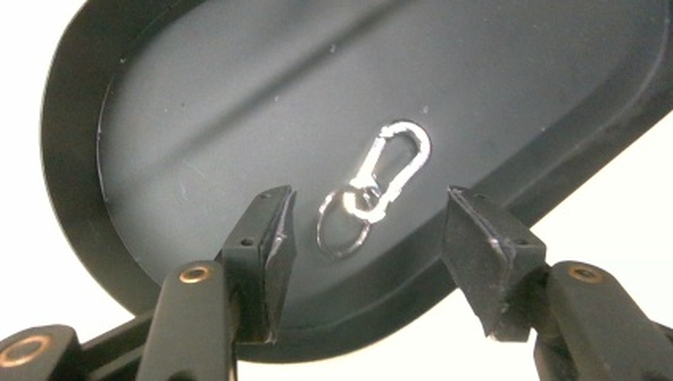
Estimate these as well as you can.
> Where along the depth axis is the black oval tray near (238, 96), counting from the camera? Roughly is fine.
0.14 m
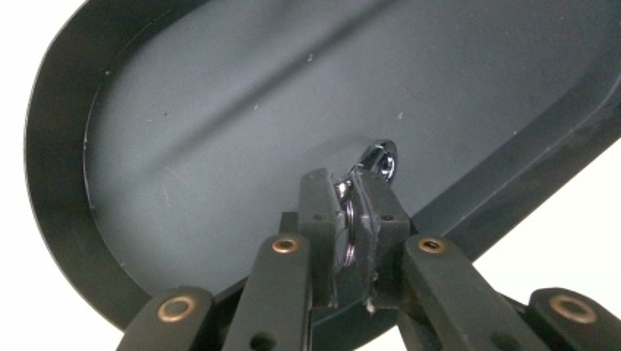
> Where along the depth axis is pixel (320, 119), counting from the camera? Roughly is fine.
0.14 m
